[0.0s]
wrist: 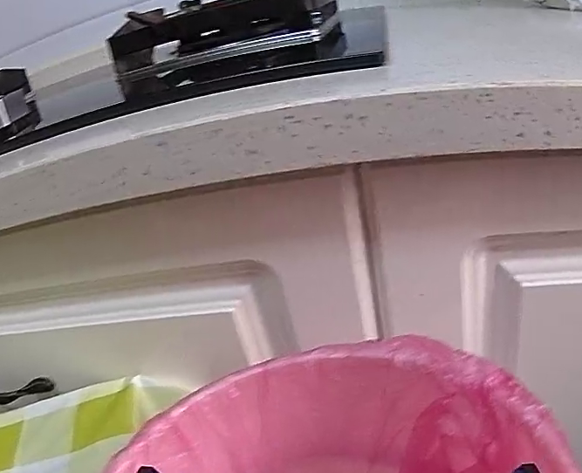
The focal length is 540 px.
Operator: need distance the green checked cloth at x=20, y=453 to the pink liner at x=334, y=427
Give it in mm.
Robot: 261 millimetres
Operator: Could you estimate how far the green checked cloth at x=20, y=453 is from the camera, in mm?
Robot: 371 millimetres
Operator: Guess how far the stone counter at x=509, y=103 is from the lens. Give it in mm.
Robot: 254 millimetres
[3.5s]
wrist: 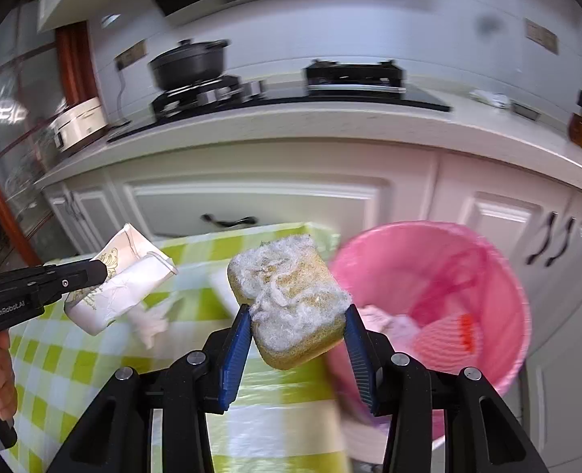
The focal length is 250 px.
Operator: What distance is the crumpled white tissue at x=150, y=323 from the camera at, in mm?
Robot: 269 millimetres
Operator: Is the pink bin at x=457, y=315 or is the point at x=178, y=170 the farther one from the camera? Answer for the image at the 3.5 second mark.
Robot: the point at x=178, y=170
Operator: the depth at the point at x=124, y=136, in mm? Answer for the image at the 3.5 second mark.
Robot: 468 millimetres
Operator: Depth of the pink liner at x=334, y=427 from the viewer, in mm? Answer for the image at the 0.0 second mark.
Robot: 315 millimetres
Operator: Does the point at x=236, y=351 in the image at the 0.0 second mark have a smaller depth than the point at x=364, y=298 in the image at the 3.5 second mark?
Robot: no
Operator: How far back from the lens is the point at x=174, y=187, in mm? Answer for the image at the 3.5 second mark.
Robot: 488 millimetres
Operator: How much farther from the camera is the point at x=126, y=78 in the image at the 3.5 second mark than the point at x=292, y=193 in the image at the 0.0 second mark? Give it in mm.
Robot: 546 millimetres
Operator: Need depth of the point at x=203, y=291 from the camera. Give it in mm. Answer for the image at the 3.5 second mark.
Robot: 341 millimetres
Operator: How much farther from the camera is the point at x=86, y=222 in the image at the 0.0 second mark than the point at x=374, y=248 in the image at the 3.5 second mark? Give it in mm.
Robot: 52 millimetres
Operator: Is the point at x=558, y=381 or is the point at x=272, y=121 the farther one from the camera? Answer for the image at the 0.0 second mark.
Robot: the point at x=558, y=381
